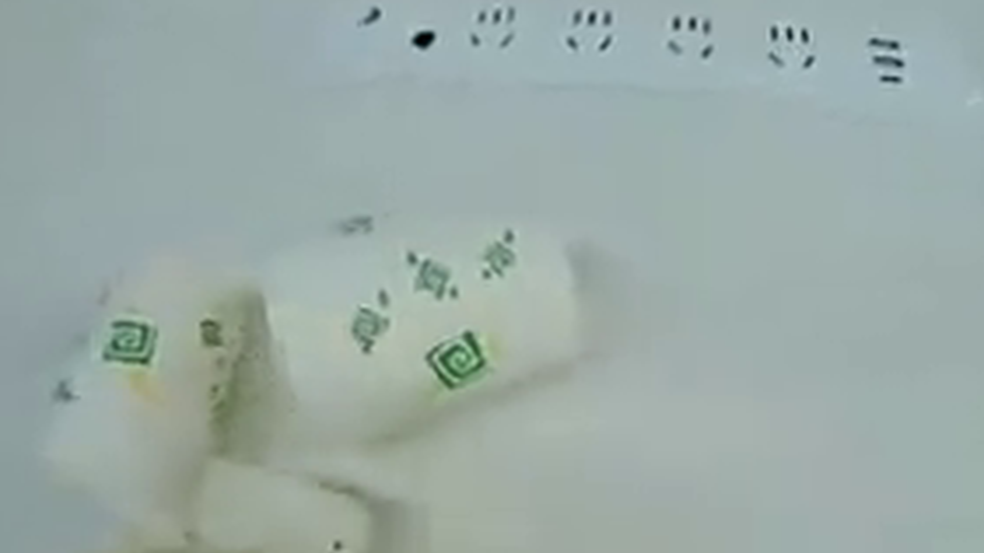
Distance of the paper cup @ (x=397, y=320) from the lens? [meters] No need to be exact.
Depth: 0.19 m.
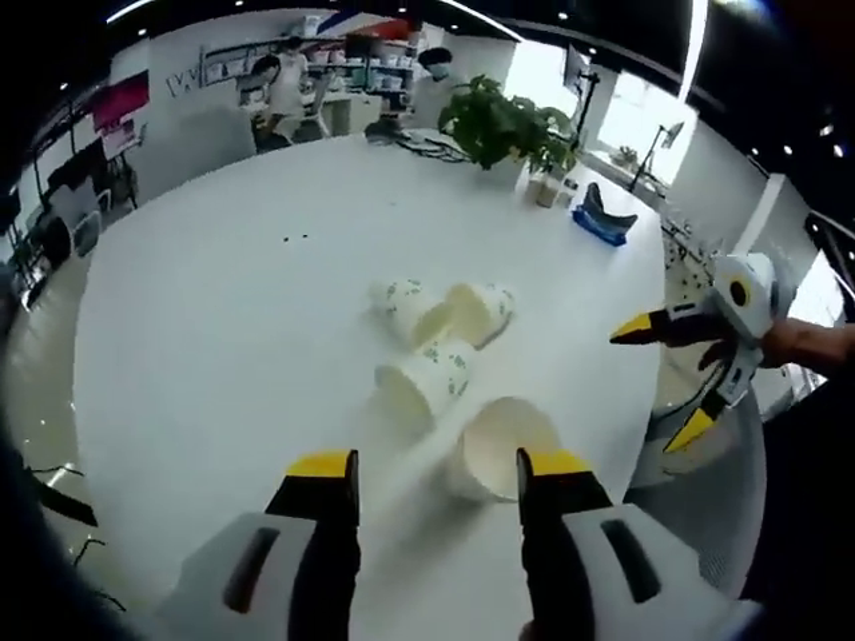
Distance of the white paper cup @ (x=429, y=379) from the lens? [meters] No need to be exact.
Depth: 0.23 m.
